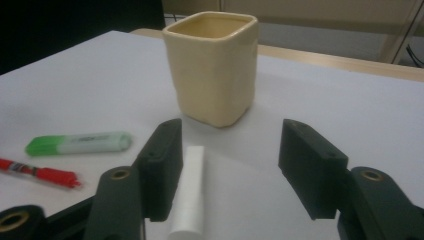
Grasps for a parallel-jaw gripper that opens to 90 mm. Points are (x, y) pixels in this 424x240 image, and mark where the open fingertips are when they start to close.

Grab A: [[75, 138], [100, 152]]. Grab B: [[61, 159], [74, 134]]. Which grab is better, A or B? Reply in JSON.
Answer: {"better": "B", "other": "too_narrow"}

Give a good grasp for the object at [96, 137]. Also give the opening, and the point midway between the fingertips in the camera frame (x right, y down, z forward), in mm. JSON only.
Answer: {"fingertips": [[70, 164], [95, 130]], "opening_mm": 54, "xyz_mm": [-152, 31, 257]}

